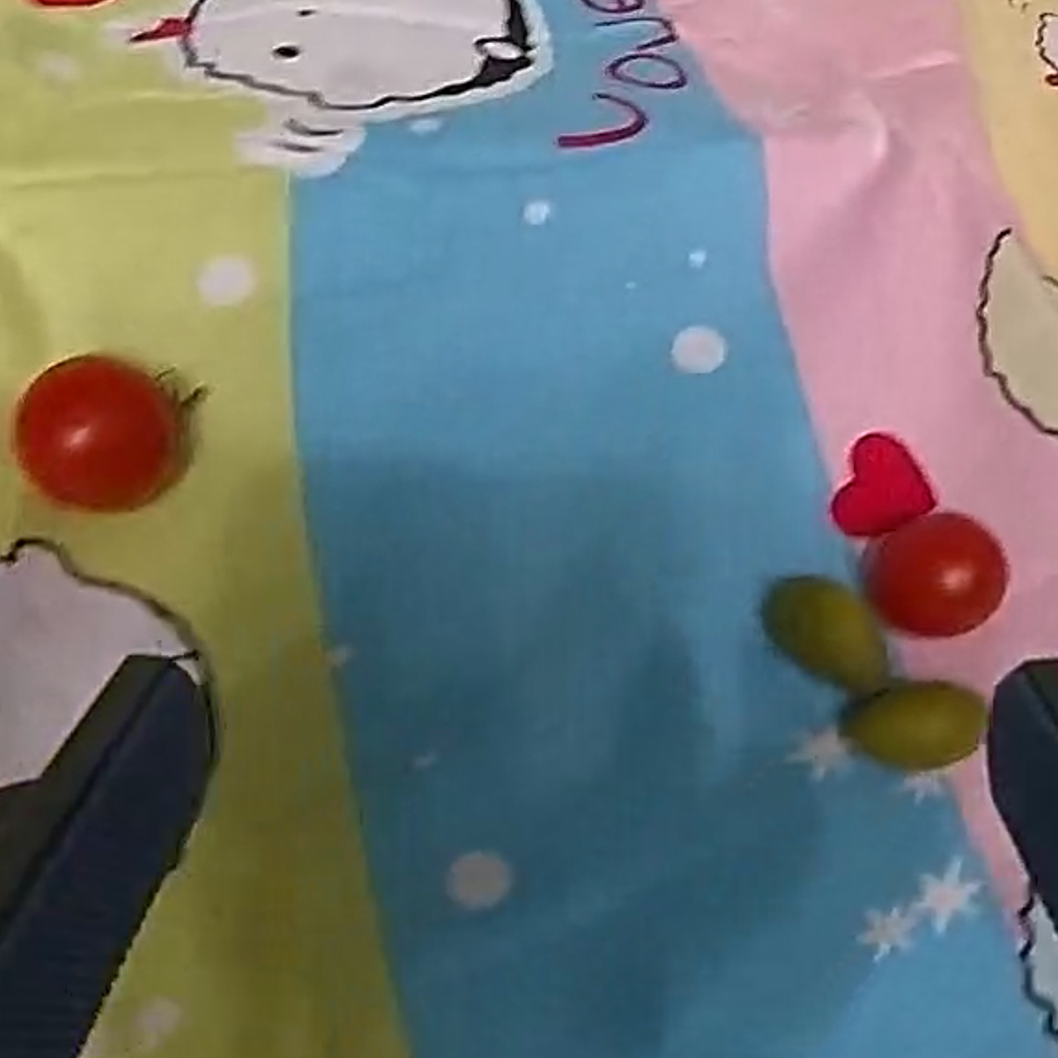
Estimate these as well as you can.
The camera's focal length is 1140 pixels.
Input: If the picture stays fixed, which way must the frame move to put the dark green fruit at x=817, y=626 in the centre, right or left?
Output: right
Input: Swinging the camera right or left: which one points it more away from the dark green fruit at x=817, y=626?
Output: left
